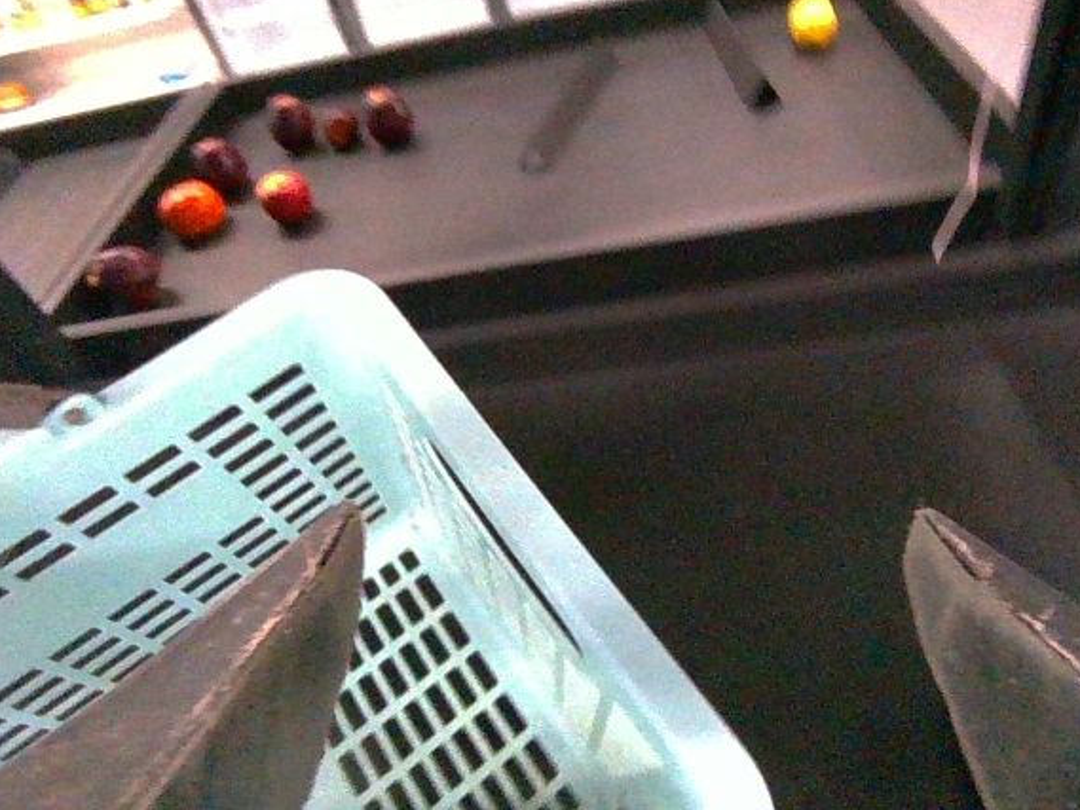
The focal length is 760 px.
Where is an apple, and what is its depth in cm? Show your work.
Position in the image: (283, 192)
Opposite edges: (273, 171), (298, 222)
Apparent size = sqrt((298 - 273)**2 + (222 - 171)**2) = 57 px
True size ~ 8.3 cm
Depth = focal length * true size / apparent size = 760 * 8.3 / 57 = 110.7 cm
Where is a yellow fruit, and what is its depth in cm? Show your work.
Position in the image: (811, 12)
Opposite edges: (788, 18), (836, 18)
Apparent size = 836 - 788 = 48 px
True size ~ 7.1 cm
Depth = focal length * true size / apparent size = 760 * 7.1 / 48 = 112.4 cm
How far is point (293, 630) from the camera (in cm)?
8.1
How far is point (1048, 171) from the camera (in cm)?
67.2
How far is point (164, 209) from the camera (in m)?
1.112
